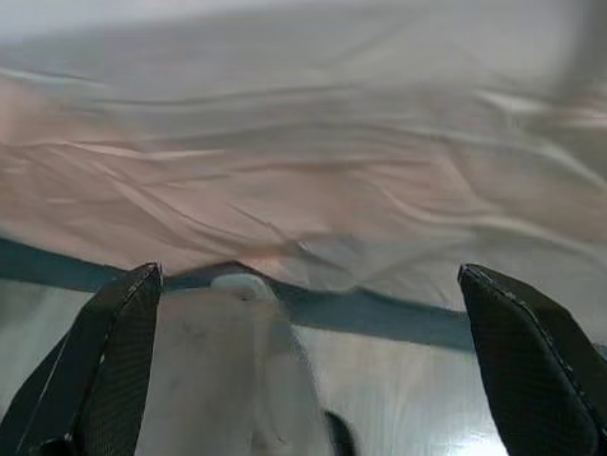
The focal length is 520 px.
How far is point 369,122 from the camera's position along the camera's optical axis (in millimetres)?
185

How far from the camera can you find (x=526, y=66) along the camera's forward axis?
15.0 cm

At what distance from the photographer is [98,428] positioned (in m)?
0.073

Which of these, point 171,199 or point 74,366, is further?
point 171,199

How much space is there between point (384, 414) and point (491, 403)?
0.508 m

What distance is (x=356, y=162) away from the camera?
211mm

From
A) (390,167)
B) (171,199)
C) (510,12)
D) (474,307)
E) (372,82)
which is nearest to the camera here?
(474,307)

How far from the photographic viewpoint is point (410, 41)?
15.6 cm

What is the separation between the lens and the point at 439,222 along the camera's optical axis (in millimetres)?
240

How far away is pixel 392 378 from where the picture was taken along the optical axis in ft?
1.936

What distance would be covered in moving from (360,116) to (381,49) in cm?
2.8

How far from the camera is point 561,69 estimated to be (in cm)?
14.7

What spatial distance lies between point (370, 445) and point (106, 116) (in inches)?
19.22

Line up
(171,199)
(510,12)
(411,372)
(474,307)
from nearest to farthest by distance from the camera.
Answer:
(474,307) → (510,12) → (171,199) → (411,372)

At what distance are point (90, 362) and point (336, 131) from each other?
0.138 metres

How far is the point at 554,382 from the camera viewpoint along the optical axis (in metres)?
0.080

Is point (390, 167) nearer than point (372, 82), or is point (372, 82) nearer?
point (372, 82)

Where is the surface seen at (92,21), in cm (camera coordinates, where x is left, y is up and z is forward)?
(9.2, 8.9, 21.3)

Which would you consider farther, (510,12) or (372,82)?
(372,82)

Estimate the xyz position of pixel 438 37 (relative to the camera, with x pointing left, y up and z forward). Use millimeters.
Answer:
(-39, 56, 153)

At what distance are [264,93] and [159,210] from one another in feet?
0.374

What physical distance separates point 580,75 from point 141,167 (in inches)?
6.95

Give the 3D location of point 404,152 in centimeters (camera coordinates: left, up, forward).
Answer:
(-3.8, 2.9, 19.9)
